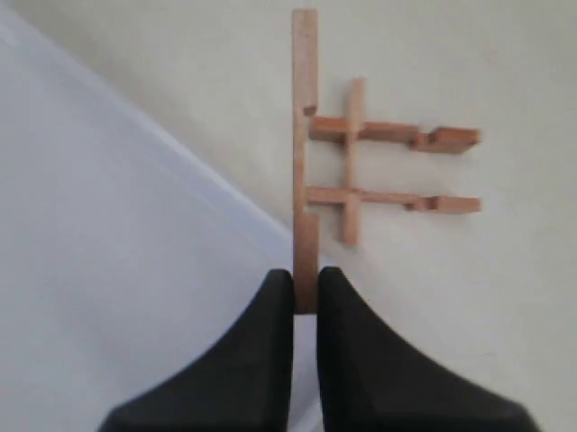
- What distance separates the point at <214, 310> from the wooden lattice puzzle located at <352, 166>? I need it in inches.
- 3.7 inches or so.
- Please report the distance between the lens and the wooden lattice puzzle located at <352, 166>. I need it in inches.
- Its depth is about 8.3 inches.
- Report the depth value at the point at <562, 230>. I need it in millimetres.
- Approximately 214 millimetres.
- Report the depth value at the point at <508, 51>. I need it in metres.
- The depth is 0.225 metres.
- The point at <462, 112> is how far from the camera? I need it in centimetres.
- Looks like 22.0 centimetres.
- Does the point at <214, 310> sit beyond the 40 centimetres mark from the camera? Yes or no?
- no
